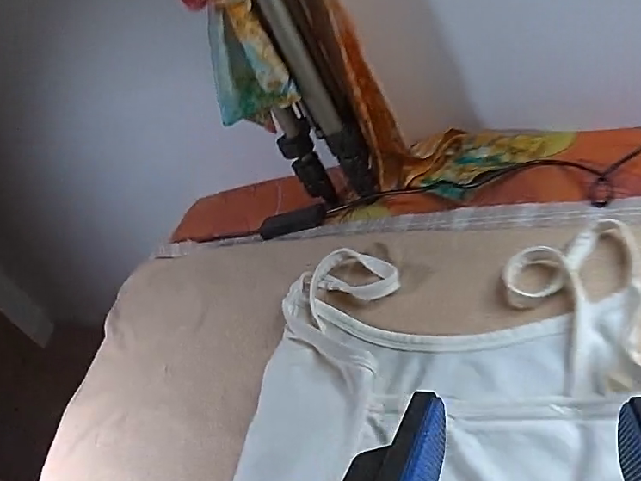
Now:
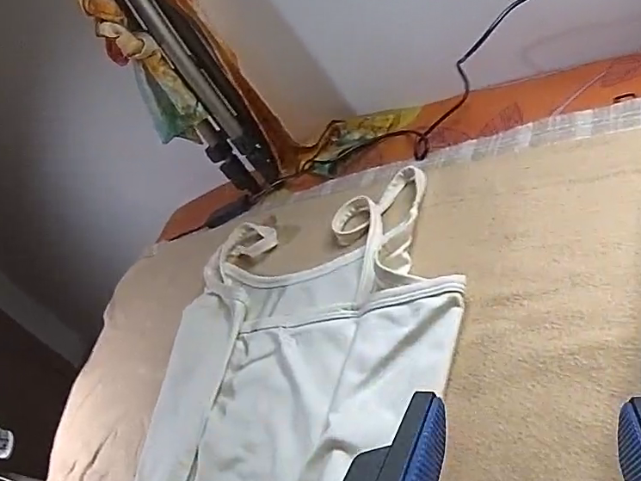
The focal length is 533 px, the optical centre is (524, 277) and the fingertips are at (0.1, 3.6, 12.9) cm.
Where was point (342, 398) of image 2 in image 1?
out of view
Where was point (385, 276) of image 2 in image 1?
[634, 373]
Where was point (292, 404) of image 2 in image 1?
out of view
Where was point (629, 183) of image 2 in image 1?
out of view
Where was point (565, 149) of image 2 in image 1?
out of view
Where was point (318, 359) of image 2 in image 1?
[525, 471]
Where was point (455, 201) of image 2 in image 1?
out of view
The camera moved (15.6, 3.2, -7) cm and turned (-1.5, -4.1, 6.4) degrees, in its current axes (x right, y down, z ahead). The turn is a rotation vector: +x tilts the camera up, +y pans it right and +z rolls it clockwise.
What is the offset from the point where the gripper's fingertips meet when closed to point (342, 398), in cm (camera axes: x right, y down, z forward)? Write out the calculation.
In image 1: out of view, so can't triangulate
Depth: about 27.3 cm
Right of the camera: about -9.9 cm
Down from the camera: about 6.6 cm
Offset = (right, down, depth) - fingertips = (-9.9, 6.6, 27.3) - (0.1, 3.6, 12.9) = (-10.0, 3.0, 14.4) cm
Between the fingers? no
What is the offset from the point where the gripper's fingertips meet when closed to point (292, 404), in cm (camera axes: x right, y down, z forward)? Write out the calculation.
In image 1: out of view, so can't triangulate
Depth: about 28.5 cm
Right of the camera: about -13.6 cm
Down from the camera: about 7.5 cm
Offset = (right, down, depth) - fingertips = (-13.6, 7.5, 28.5) - (0.1, 3.6, 12.9) = (-13.7, 3.9, 15.6) cm
Between the fingers? no
